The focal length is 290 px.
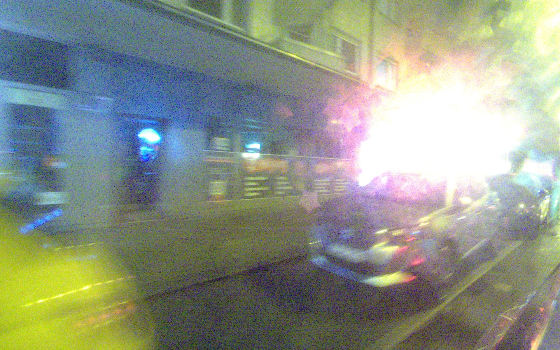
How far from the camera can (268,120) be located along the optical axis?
844 centimetres

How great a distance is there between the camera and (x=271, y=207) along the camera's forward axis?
8.63 metres

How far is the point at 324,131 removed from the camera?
10.1 m

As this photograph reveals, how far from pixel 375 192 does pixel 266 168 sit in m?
4.15

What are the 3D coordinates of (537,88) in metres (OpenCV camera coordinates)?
(50.87, -15.56, 56.46)

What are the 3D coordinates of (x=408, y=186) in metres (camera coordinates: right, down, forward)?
(2.09, 0.23, 4.57)

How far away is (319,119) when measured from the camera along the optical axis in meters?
9.92

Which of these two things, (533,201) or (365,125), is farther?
(365,125)

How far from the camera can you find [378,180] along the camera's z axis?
5.08 meters

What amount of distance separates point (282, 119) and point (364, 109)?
13.4 feet

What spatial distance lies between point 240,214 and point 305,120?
151 inches

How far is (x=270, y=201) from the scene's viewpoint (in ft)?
28.1

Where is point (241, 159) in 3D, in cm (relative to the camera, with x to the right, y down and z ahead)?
(-96, -33, 786)

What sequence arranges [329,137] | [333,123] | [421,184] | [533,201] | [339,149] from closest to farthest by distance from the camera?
1. [421,184]
2. [533,201]
3. [333,123]
4. [339,149]
5. [329,137]

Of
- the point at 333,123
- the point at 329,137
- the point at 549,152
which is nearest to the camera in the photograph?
the point at 333,123

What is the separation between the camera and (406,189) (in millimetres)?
5198

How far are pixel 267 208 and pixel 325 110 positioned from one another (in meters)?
4.06

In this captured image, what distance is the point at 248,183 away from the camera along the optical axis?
26.5 ft

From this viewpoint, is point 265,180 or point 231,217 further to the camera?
point 265,180

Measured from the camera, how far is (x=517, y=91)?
45440 mm

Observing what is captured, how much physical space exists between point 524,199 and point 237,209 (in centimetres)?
691

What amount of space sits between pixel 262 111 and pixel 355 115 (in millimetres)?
4508
